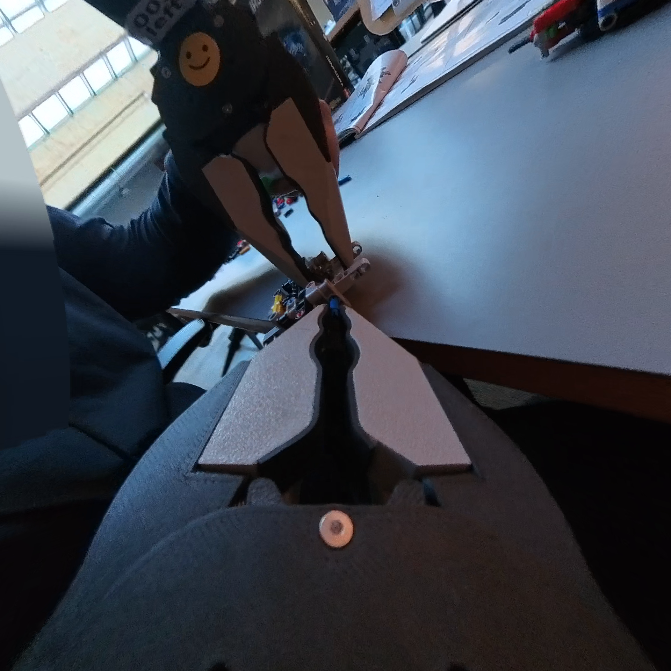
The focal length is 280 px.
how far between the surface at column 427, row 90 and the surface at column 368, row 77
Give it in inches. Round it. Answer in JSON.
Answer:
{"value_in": 9}
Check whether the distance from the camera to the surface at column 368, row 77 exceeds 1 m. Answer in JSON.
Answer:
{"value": false}
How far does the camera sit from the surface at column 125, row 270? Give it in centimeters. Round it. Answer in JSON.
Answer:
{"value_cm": 34}
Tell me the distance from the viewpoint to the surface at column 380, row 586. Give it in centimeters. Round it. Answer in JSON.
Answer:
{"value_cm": 4}
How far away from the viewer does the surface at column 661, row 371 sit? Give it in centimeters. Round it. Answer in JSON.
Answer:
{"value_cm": 7}
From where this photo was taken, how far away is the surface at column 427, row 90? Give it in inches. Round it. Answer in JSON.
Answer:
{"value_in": 13}
